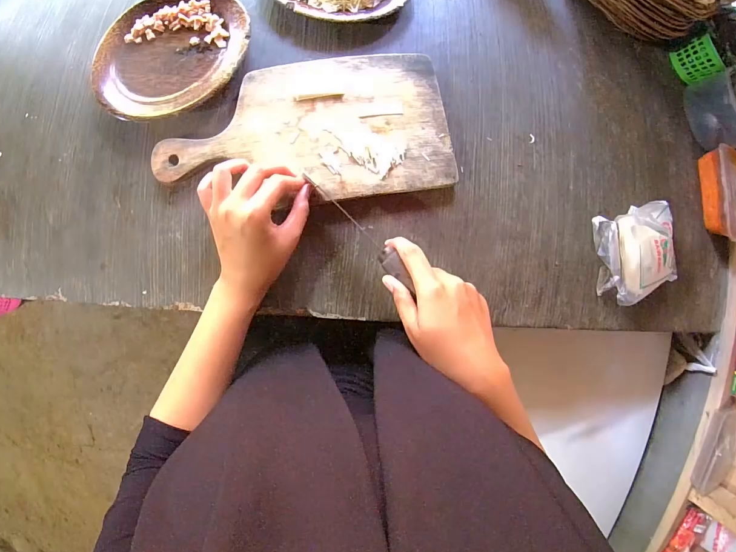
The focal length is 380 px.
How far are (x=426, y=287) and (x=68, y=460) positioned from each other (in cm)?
192.7

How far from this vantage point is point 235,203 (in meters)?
0.30

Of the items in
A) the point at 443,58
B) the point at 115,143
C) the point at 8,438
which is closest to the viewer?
the point at 115,143

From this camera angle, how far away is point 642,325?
492 millimetres

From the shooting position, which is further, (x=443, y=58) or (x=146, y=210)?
(x=443, y=58)

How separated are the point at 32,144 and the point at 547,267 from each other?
2.231ft

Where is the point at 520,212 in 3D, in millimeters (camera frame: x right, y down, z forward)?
(183, -77, 419)

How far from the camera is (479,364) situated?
0.30 meters

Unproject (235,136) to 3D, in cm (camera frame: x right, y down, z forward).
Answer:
(-13.3, -14.6, 35.0)

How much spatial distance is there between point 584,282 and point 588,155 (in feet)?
0.57

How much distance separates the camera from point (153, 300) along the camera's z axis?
358mm

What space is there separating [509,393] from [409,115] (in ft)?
0.96

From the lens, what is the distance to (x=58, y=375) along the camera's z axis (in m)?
1.22

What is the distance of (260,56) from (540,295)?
43.4cm

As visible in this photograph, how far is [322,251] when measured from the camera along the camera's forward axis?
15.22 inches

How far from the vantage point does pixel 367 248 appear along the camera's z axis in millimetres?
391

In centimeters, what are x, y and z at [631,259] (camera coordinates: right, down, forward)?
(37.5, -2.9, 43.3)

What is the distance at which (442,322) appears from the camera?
30.0cm

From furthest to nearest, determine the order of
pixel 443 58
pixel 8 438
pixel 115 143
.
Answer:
pixel 8 438, pixel 443 58, pixel 115 143

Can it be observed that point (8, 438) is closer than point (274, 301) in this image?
No

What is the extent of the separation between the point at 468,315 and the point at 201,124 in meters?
0.33

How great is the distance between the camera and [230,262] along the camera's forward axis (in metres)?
0.33
